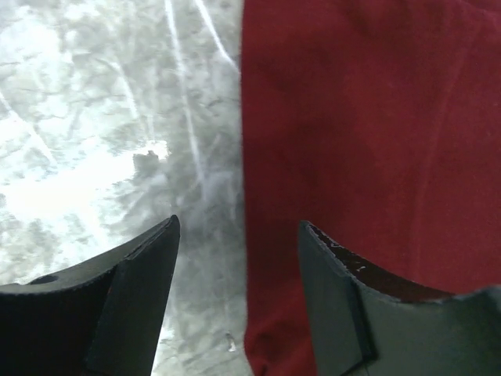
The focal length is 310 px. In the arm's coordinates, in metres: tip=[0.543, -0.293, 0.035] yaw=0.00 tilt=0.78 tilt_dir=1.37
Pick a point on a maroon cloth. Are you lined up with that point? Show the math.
Maroon cloth: pixel (371, 98)
Spot straight below the gripper: (233, 220)
Error right in the image ≈ 0.073 m
Error up in the image ≈ 0.065 m
Image right, in the arm's axes = (cos(yaw), sin(yaw)) = (cos(0.00), sin(0.00)) = (1.000, 0.000)
Image up, in the arm's axes = (-sin(yaw), cos(yaw)) = (0.000, 1.000)
Move = error right · image right + error up · image up = 0.073 · (1.000, 0.000) + 0.065 · (0.000, 1.000) = (0.073, 0.065) m
Target = tip + move = (0.543, -0.293) + (0.073, 0.065) = (0.616, -0.228) m
Distance to move = √(0.073² + 0.065²) = 0.098 m
Lined up (within 0.02 m)? 0.098 ≥ 0.02, so no
